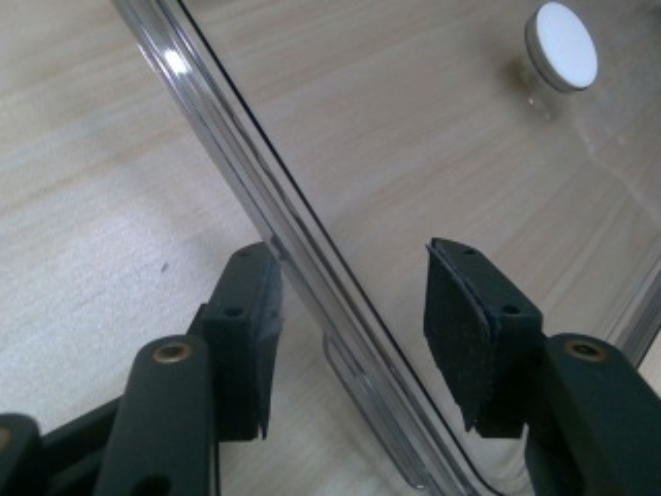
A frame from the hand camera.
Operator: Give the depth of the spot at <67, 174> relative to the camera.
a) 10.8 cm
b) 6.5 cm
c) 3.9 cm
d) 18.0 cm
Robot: a) 10.8 cm
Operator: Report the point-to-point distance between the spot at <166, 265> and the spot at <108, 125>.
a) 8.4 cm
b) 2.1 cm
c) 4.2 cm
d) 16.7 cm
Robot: c) 4.2 cm
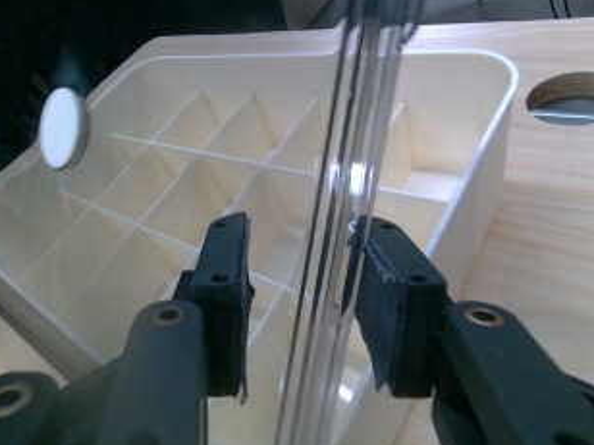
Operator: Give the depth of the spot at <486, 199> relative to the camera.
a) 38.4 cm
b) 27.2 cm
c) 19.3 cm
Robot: c) 19.3 cm
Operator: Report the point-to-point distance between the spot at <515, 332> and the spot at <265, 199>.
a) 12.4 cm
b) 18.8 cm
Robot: b) 18.8 cm
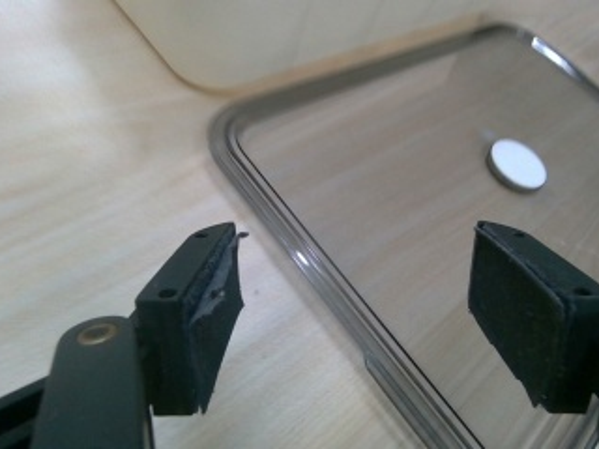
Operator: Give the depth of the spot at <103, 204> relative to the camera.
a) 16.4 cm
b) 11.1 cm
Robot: a) 16.4 cm
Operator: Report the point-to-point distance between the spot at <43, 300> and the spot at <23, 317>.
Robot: 0.8 cm
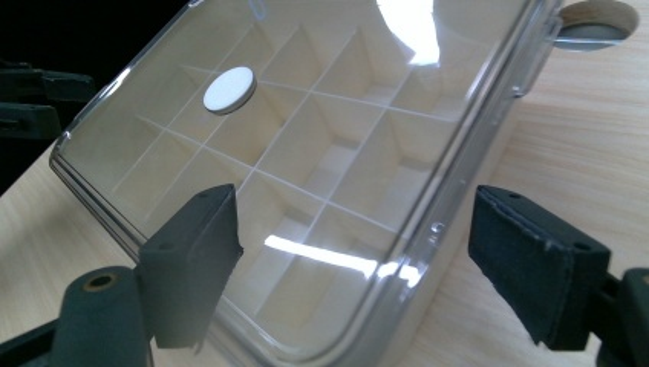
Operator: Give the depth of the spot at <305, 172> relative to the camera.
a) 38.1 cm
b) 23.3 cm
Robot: b) 23.3 cm
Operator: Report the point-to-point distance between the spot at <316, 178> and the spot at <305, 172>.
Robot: 0.9 cm
